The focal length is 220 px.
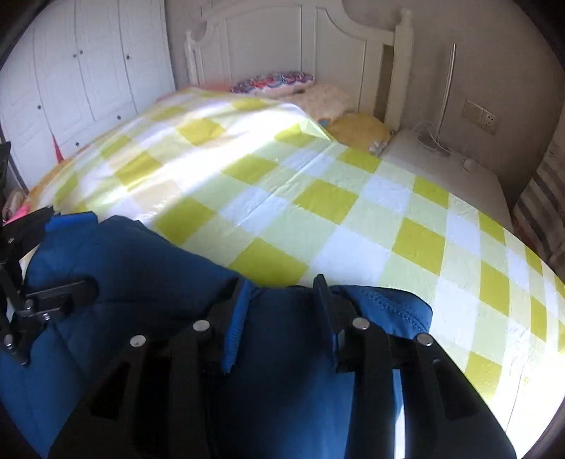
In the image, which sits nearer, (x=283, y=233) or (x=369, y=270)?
(x=369, y=270)

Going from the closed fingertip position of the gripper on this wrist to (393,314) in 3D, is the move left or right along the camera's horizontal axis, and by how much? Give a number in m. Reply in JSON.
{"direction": "right", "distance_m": 0.059}

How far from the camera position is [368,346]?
0.198 ft

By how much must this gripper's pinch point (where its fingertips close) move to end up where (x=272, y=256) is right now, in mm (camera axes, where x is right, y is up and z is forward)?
(-9, 17, 50)

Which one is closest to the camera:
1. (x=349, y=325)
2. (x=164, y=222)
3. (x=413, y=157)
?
(x=349, y=325)

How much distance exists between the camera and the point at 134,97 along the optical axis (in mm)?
1296

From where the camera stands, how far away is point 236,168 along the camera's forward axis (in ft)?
0.88

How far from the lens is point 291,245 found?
18.6cm

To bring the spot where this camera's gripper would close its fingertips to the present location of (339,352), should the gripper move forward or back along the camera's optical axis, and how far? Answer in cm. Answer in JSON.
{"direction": "back", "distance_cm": 6.4}

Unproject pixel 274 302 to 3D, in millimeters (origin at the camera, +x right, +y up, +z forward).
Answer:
(-4, -39, 120)

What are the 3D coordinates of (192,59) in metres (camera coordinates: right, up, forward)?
(-0.623, 1.214, 1.073)

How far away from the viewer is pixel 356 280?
16.1 cm

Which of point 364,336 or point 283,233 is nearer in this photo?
point 364,336

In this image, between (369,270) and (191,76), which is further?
(191,76)

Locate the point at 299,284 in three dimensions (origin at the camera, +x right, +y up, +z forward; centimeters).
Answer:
(1.3, -3.8, 16.1)

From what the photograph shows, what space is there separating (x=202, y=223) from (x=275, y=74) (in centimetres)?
78.8

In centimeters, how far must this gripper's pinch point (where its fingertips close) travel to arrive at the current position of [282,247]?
6.1

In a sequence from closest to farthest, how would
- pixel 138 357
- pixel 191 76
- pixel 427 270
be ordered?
1. pixel 138 357
2. pixel 427 270
3. pixel 191 76

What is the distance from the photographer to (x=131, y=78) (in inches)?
45.83

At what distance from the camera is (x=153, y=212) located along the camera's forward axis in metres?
0.22

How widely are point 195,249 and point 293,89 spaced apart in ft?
2.57

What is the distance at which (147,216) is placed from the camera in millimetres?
212

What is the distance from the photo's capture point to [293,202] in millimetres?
221

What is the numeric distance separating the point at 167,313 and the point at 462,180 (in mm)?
785

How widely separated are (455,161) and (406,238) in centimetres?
69.4

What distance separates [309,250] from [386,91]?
828mm

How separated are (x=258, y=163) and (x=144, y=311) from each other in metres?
0.22
